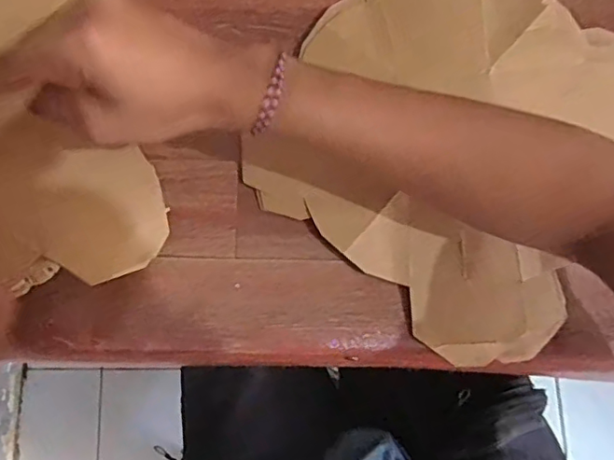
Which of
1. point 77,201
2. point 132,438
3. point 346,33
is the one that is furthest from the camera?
point 132,438

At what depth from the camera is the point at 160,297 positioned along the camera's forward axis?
16.24 inches

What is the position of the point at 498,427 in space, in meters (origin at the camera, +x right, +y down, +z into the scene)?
(0.162, 0.171, 0.507)

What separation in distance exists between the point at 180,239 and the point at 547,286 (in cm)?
26.8

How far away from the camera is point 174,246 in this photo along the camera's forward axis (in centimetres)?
42.4

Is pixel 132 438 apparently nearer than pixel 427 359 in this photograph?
No

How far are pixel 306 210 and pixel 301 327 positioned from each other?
3.46 inches

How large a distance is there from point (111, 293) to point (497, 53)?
34.5 centimetres

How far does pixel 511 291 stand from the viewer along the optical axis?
1.410 ft

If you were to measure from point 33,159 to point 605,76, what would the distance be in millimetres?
426

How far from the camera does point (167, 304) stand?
1.353 feet

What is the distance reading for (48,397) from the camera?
1051mm

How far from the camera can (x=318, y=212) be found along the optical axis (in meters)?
0.43

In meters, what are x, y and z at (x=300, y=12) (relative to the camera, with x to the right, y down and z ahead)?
(-0.008, -0.179, 0.489)

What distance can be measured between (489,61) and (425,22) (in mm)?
58

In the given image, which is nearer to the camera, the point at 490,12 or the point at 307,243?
the point at 307,243

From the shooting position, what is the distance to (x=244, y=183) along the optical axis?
1.448 ft

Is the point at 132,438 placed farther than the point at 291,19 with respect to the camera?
Yes

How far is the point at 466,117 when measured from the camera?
33.5cm

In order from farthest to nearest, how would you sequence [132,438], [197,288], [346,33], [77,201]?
[132,438], [346,33], [197,288], [77,201]

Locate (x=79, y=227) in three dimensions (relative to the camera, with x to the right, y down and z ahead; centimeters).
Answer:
(-15.0, -0.2, 36.3)

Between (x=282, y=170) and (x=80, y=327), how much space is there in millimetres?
191

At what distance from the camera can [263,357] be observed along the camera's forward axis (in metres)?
0.42
